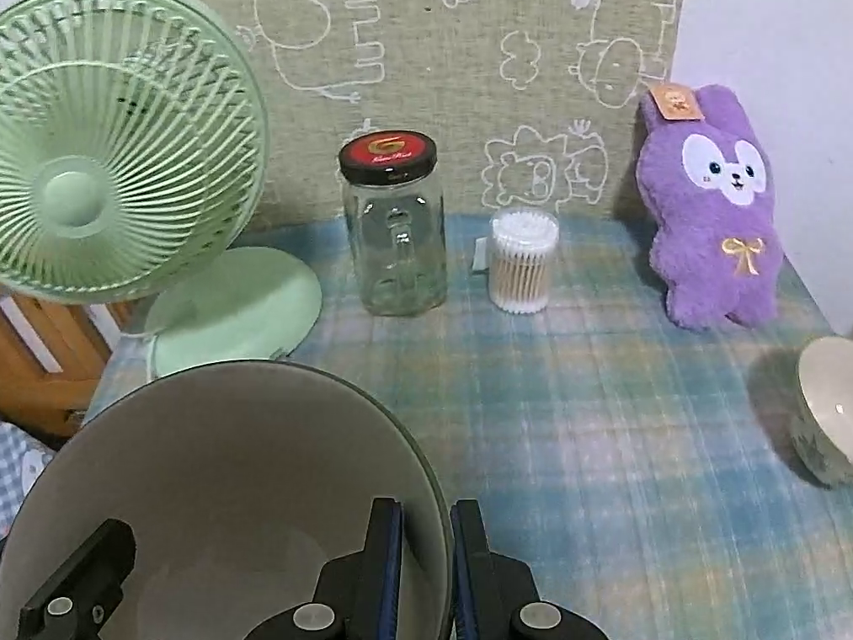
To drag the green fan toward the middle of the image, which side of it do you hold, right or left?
right

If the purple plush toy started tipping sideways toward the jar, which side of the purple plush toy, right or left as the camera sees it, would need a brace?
left

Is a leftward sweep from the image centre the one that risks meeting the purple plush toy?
no

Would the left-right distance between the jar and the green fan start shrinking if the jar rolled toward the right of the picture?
no

